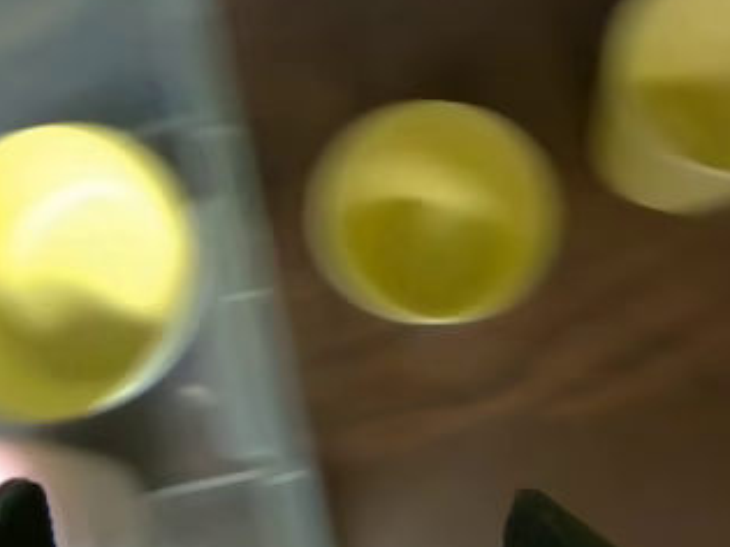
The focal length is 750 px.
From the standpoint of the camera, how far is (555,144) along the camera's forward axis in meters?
0.343

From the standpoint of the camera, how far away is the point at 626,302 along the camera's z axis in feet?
1.077

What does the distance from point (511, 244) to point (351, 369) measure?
9.5 centimetres

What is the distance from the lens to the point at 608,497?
0.316m

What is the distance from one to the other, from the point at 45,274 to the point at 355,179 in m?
0.159

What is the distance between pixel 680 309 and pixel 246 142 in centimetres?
20.2

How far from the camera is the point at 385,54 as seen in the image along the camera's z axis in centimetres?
35.8

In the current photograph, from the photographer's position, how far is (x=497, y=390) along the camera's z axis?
1.072 feet

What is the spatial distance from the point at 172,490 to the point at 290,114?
0.598 ft

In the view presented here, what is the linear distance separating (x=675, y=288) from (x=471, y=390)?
9.3 cm

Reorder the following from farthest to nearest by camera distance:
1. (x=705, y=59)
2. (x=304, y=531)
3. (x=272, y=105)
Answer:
(x=272, y=105), (x=304, y=531), (x=705, y=59)

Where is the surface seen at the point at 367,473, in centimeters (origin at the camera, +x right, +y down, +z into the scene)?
(0.0, 8.6, 32.5)

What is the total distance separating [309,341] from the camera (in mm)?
337

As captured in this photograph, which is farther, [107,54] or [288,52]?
[288,52]

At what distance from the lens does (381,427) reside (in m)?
0.328

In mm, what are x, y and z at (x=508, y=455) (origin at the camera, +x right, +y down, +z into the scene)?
(58, 75, 321)

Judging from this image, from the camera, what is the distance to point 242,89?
1.188ft

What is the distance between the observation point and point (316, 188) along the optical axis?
0.350 metres

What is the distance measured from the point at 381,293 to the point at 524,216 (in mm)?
60

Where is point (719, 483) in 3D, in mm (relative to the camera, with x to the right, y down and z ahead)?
(137, 82, 313)

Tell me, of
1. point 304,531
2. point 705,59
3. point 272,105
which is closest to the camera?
point 705,59

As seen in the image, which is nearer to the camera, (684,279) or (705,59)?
(705,59)
